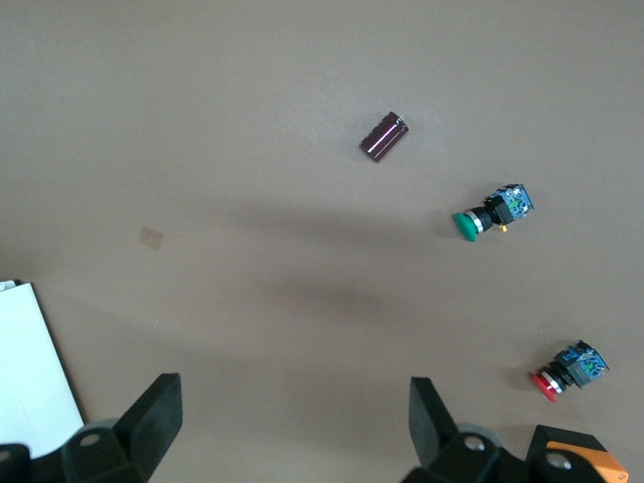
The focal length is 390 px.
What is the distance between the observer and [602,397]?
19.38 inches

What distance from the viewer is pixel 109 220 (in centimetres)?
50.5

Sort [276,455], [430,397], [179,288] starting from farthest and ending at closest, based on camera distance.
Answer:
[276,455] > [179,288] > [430,397]

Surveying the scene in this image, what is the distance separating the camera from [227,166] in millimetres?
478

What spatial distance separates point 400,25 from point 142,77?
1.017 ft

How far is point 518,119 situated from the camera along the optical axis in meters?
0.437

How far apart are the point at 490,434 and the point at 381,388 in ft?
0.518

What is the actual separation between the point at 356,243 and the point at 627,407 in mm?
404

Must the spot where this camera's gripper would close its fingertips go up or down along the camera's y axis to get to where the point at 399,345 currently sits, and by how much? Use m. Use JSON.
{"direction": "down", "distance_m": 0.073}

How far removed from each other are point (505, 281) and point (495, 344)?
8.4 centimetres

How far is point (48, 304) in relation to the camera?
1.763 ft

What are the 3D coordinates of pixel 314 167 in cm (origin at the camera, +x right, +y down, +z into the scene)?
(-1.2, -9.1, 46.8)

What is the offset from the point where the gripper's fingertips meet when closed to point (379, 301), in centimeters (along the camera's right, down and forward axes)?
(8.1, 1.4, 32.9)

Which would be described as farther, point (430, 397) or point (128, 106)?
point (128, 106)

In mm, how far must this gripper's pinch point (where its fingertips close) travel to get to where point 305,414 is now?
410

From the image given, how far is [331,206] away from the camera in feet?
1.561

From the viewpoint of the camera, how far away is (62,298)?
533 mm

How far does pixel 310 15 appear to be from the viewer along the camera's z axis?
43.6 cm

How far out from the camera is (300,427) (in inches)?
21.20

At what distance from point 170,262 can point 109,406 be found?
0.803 feet

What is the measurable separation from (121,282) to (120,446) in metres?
0.464

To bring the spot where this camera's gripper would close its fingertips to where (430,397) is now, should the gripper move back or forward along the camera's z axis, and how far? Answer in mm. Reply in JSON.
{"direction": "back", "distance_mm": 35}

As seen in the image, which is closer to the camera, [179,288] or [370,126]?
[370,126]

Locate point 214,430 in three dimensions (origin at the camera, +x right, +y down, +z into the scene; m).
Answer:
(-0.157, 0.267, 0.552)

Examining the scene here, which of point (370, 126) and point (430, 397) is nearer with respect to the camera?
point (430, 397)

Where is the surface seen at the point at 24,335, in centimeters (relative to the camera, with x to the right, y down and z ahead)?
(-39.1, 12.1, 50.3)

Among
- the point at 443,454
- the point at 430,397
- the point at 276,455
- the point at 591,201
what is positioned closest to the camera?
the point at 443,454
